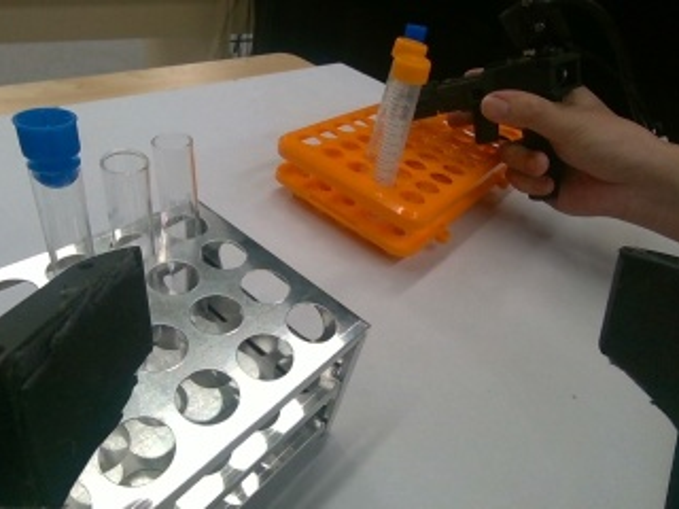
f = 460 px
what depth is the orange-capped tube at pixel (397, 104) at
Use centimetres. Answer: 27.2 cm
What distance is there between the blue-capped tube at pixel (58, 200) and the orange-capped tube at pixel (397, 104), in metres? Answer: 0.193 m
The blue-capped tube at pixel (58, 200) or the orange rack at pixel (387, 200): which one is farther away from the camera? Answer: the orange rack
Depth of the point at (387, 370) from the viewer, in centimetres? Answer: 25.3 cm
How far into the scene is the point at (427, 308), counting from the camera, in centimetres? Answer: 29.9 cm
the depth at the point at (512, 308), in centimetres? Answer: 31.9 cm
